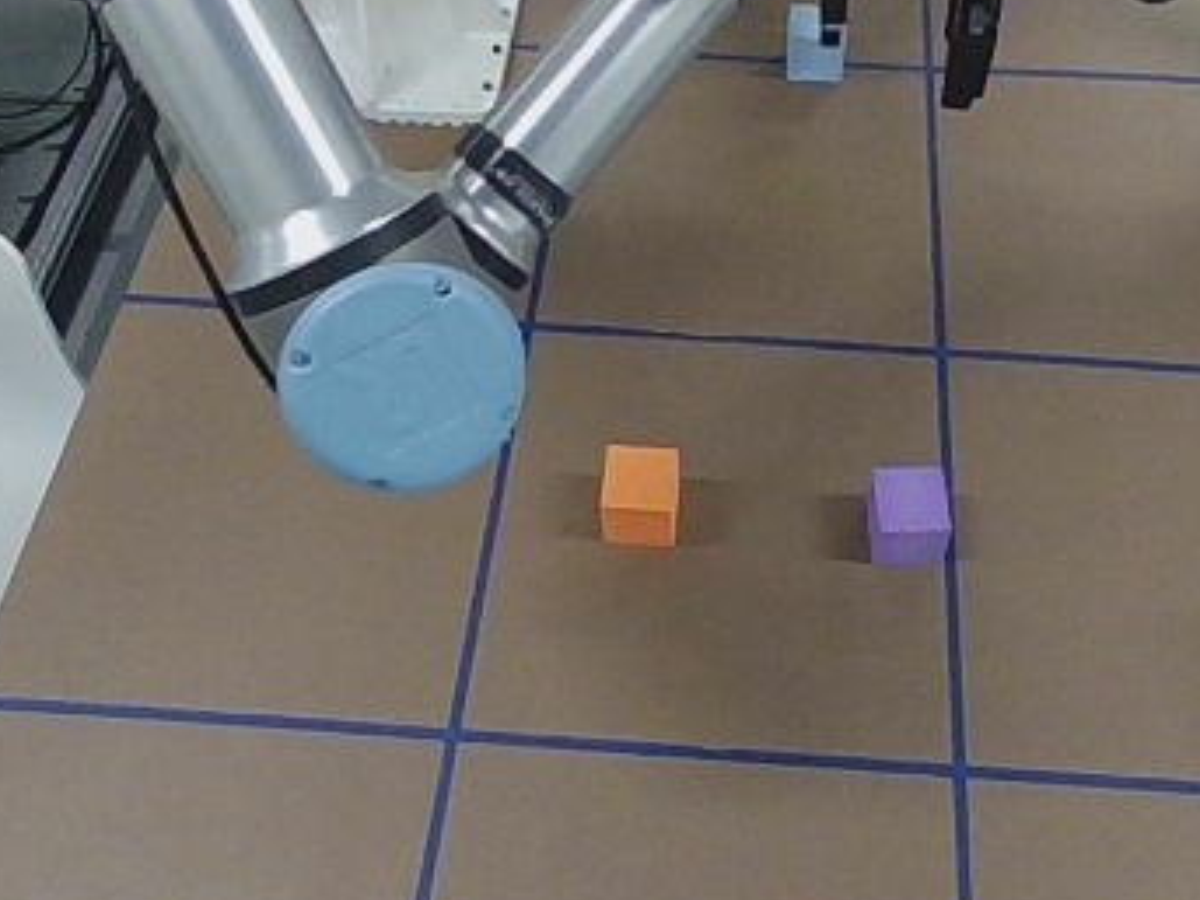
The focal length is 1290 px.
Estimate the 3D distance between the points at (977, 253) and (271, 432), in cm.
70.6
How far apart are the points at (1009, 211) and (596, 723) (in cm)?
67.5
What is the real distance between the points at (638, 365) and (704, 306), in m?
0.096
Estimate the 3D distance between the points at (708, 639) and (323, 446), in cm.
52.0
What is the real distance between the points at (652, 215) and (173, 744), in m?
0.661
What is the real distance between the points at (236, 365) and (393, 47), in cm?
41.4
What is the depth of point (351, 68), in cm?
142.9
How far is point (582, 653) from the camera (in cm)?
105.9
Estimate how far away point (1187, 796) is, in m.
0.992
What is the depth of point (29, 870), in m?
0.958
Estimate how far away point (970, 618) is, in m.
1.076
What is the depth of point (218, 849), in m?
0.969
